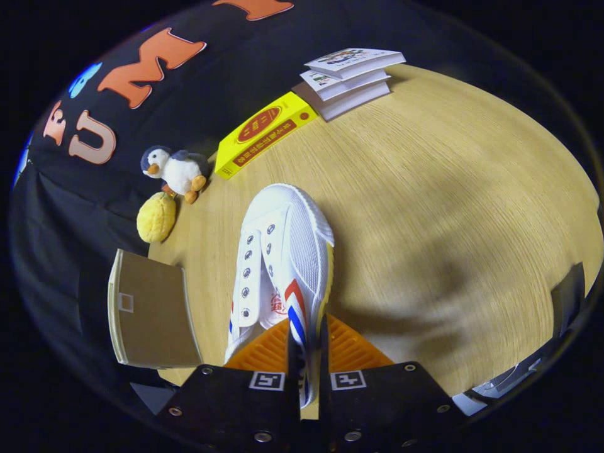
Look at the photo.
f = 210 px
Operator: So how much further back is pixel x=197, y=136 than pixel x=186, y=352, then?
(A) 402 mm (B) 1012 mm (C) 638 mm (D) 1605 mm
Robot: A
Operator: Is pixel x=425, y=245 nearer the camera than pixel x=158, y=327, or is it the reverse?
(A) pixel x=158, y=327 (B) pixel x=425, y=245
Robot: B
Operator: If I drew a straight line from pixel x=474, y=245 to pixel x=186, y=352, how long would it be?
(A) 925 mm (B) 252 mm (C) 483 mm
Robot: C
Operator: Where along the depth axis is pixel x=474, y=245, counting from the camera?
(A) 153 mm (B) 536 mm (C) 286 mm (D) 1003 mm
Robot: A
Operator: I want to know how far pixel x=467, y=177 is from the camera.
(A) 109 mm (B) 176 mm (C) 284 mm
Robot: B
